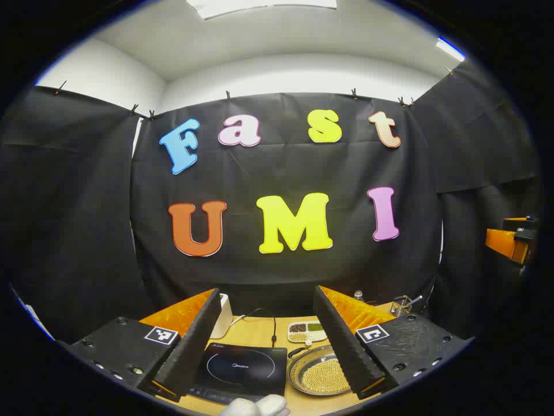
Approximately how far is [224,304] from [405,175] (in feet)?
3.641

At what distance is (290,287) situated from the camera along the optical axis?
0.783 m

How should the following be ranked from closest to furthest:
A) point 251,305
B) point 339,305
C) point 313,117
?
1. point 339,305
2. point 251,305
3. point 313,117

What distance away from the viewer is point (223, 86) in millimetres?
1054

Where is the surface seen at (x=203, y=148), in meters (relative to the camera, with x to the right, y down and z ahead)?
(-0.378, -0.356, 0.864)

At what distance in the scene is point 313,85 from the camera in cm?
99.7

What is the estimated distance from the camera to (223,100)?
91.2cm

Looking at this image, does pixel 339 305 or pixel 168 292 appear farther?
pixel 168 292

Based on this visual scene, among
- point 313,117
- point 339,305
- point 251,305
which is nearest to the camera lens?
point 339,305

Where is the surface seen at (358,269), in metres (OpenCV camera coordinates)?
(0.394, 0.334, 0.786)

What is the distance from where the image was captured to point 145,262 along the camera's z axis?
772 mm

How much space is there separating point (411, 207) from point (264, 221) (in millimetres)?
770

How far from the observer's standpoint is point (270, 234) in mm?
820

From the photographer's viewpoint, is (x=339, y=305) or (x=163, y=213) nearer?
(x=339, y=305)

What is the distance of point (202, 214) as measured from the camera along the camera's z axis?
82.1 cm

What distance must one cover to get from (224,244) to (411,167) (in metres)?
1.099

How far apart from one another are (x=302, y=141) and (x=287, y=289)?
0.821m

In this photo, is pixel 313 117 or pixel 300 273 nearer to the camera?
pixel 300 273

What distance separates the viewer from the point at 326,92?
0.928 m

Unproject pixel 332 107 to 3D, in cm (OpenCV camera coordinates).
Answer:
(33.0, -67.6, 90.7)

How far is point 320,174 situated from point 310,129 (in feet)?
0.961

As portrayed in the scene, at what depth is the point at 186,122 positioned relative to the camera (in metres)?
0.886

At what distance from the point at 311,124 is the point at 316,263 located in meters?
0.799
